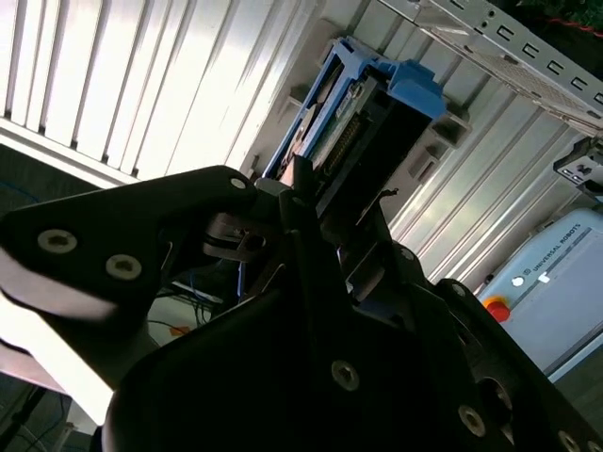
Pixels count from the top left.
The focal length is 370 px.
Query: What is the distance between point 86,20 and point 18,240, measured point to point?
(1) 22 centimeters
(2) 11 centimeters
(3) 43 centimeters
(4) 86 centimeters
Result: 3
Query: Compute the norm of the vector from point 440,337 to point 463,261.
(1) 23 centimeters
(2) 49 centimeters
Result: 2
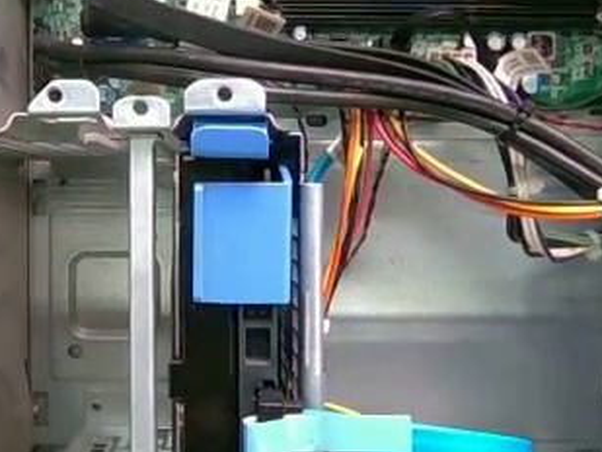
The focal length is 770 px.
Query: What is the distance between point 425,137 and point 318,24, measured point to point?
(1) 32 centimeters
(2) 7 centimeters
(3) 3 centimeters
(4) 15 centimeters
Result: 2
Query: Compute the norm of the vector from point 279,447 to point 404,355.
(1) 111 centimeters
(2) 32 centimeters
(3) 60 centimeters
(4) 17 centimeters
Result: 4
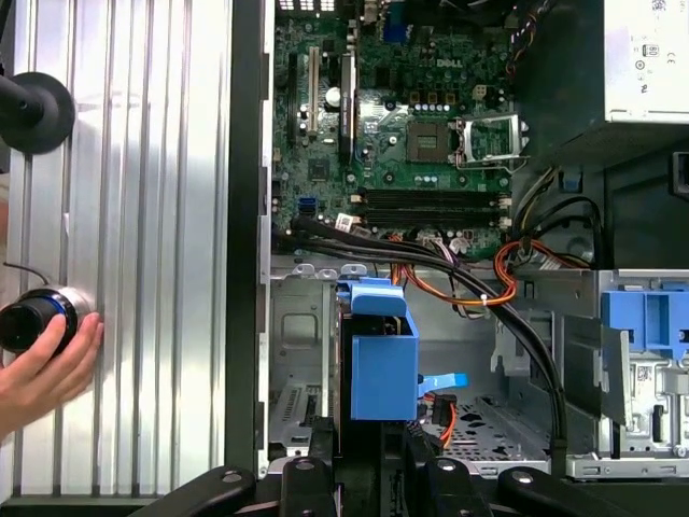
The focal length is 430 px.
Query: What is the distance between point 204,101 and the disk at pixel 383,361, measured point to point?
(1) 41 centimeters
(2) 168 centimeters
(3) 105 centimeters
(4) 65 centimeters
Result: 1
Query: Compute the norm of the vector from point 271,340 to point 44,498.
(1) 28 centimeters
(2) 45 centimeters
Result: 1
